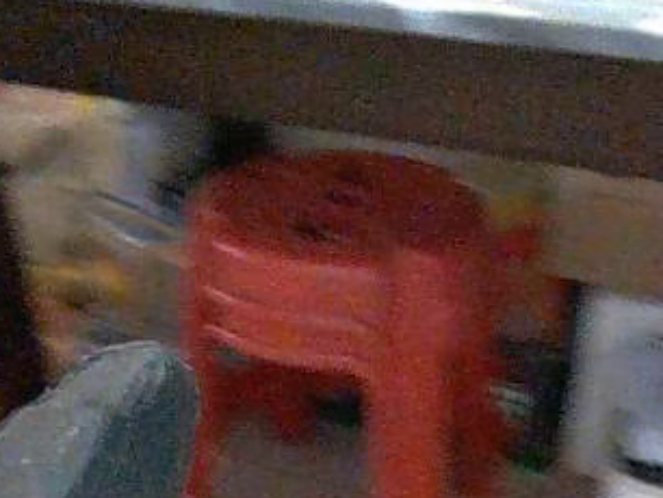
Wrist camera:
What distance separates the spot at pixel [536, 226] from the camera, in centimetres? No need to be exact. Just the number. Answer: 102
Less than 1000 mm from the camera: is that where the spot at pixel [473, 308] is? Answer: Yes.
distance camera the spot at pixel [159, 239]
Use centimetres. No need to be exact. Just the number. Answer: 106
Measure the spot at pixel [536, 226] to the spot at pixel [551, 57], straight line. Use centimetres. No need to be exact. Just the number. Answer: 56
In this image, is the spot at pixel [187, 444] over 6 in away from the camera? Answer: No.
